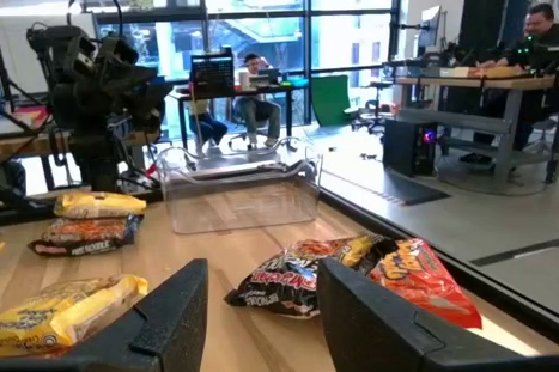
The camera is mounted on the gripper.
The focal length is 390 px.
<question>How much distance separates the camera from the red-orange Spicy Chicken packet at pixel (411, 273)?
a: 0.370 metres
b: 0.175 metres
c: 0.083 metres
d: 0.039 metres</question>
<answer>a</answer>
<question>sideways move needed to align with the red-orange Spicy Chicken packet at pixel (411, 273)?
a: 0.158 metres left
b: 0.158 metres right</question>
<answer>b</answer>
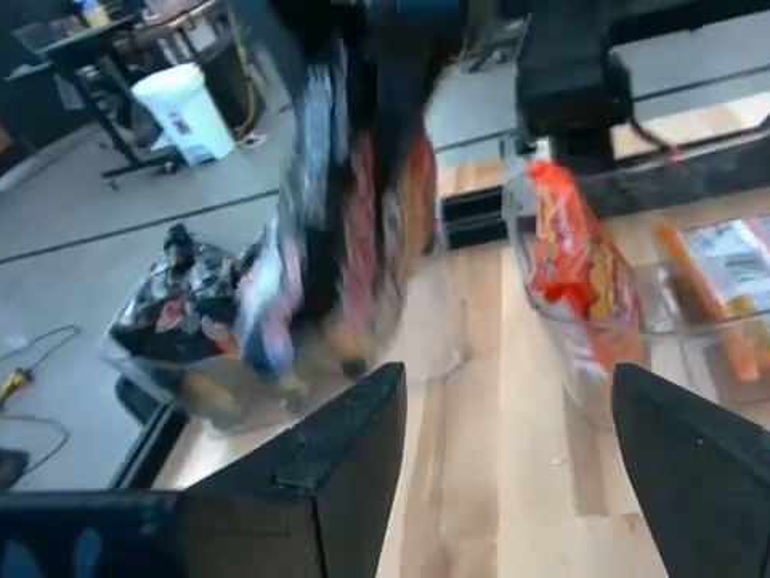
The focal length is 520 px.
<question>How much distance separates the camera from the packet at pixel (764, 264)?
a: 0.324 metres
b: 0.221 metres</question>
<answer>a</answer>
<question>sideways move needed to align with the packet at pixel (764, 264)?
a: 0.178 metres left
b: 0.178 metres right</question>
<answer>b</answer>
